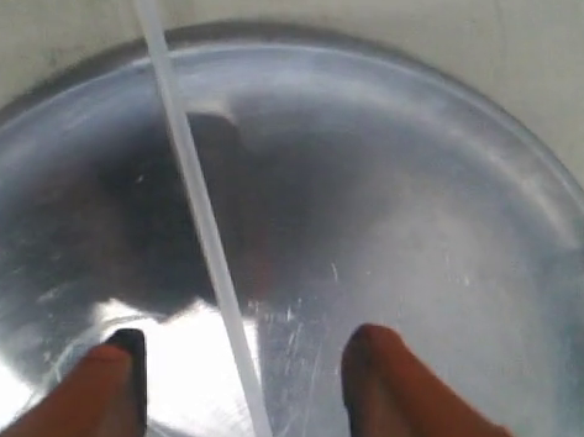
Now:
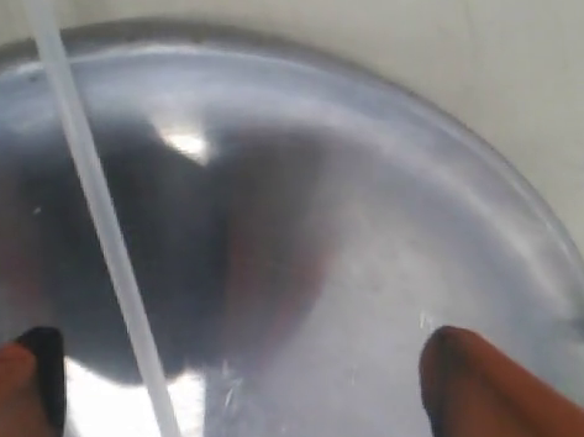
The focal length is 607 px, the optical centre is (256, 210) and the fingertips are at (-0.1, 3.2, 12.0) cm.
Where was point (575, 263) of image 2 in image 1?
out of view
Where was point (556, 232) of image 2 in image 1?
[574, 193]
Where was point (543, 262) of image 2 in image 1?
[564, 219]
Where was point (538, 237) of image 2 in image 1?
[559, 198]
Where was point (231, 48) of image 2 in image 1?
[294, 42]
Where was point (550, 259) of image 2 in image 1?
[570, 217]
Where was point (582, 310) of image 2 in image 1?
out of view
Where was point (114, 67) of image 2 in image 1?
[201, 61]
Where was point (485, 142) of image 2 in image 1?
[513, 118]
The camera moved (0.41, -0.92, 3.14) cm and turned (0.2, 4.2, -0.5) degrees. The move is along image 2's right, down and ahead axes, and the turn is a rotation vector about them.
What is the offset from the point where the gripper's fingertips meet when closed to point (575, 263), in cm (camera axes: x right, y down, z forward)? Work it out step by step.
Match in image 1: out of view, so can't triangulate
Depth by eye ≈ 16.5 cm
Right of the camera = (x - centre x) × depth / focal length = (575 - 256) × 16.5 / 607 = 8.7 cm
Down from the camera = (y - centre y) × depth / focal length = (263 - 210) × 16.5 / 607 = 1.4 cm
From the fingertips = (right, down, depth) - fingertips = (8.7, 1.4, 16.5) - (-0.1, 3.2, 12.0) = (8.8, -1.8, 4.5) cm
Between the fingers? no
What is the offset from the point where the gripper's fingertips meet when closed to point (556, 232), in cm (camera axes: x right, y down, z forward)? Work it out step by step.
Match in image 1: (574, 193)
Lens distortion: small
Corrected for the turn = (574, 193) rotated by (-0.2, -4.2, 0.5) degrees = (519, 198)
Parallax in x = 519 - 556 = -37 px
Pixels from centre = 519 - 256 = 263 px
Depth = (focal length × move right - pixels from centre × move ahead) / parallax = (607 × 0.41 - 263 × 3.14) / (-37) = (248.87 - 825.82) / (-37) = -576.95 / (-37) = 15.6 cm
Right of the camera = (x - centre x) × depth / focal length = (556 - 256) × 15.6 / 607 = 7.7 cm
Down from the camera = (y - centre y) × depth / focal length = (232 - 210) × 15.6 / 607 = 0.6 cm
From the fingertips = (right, down, depth) - fingertips = (7.7, 0.6, 15.6) - (-0.1, 3.2, 12.0) = (7.8, -2.6, 3.6) cm
Between the fingers? no
